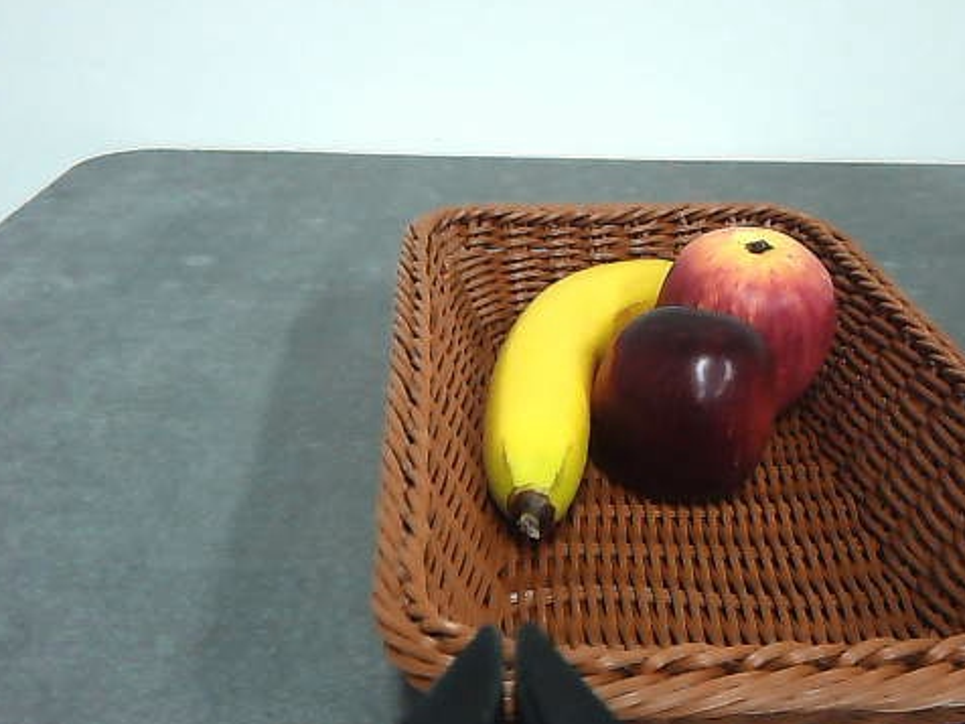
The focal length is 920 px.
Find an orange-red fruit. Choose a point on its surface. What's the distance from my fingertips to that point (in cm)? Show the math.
Where the fingertips would meet: pixel (517, 651), depth ≈ 12.3 cm
Orange-red fruit: pixel (759, 288), depth ≈ 33.9 cm
Forward = object depth − fingertip depth = 33.9 − 12.3 = 21.6 cm
Right of the fingertips ≈ 9.0 cm
Down from the fingertips ≈ -8.2 cm
Total distance = √(forward² + right² + down²) = √(21.6² + 9.0² + (-8.2)²) = 24.8 cm
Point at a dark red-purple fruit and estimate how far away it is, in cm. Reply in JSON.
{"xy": [688, 402], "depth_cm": 30.1}
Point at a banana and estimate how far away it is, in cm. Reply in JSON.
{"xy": [546, 392], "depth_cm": 31.8}
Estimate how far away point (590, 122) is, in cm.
71.3
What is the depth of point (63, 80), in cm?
68.3
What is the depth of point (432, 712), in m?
0.10
